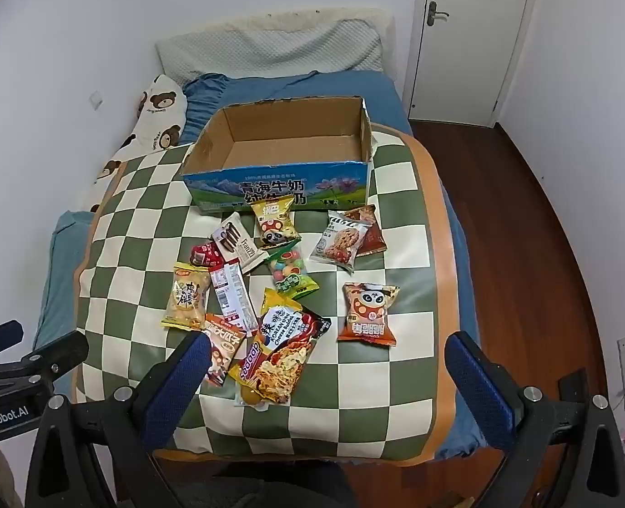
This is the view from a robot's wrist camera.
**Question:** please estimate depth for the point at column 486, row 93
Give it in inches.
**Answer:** 64.9in

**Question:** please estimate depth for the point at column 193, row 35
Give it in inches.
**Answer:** 49.0in

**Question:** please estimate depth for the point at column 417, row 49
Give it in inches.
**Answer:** 56.9in

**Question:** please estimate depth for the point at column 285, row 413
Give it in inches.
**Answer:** 14.7in

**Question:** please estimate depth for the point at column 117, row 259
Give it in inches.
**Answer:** 19.5in

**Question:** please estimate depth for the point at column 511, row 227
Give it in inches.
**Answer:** 52.5in

